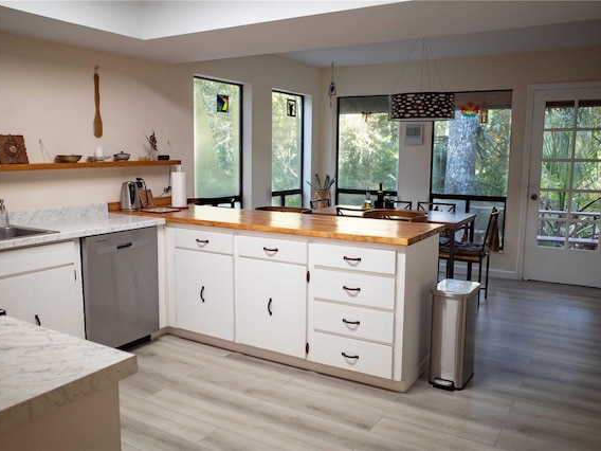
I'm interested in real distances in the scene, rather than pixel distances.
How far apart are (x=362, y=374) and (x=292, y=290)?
64cm

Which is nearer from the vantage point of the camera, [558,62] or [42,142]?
[42,142]

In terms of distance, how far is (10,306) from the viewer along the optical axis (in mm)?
2950

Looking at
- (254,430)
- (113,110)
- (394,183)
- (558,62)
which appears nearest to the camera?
(254,430)

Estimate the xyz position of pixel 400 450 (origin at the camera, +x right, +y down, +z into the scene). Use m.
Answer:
(0.45, 1.02, 2.47)

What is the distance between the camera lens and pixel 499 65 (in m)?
6.01

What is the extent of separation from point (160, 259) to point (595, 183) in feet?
14.8

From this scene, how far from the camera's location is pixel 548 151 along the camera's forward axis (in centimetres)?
587

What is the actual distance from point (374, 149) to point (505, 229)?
1874 mm

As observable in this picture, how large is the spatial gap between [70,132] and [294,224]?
1765 mm

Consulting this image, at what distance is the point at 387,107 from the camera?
22.0ft

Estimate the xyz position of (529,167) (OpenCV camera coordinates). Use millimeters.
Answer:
(2501, -630, 5952)

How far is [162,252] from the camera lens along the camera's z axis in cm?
382

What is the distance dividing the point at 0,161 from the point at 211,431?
6.96ft

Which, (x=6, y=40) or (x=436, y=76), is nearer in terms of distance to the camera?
(x=6, y=40)

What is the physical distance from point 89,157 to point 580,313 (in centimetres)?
425

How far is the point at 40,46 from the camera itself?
3.59 m

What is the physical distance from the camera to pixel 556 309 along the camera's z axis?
16.0 feet

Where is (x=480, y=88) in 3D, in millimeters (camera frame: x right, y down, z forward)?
(2027, -1539, 6121)

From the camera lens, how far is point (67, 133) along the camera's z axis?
150 inches

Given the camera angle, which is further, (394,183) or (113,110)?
(394,183)

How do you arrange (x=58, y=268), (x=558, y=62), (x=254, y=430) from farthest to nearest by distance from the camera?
(x=558, y=62) > (x=58, y=268) > (x=254, y=430)

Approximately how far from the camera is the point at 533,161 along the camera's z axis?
593 centimetres
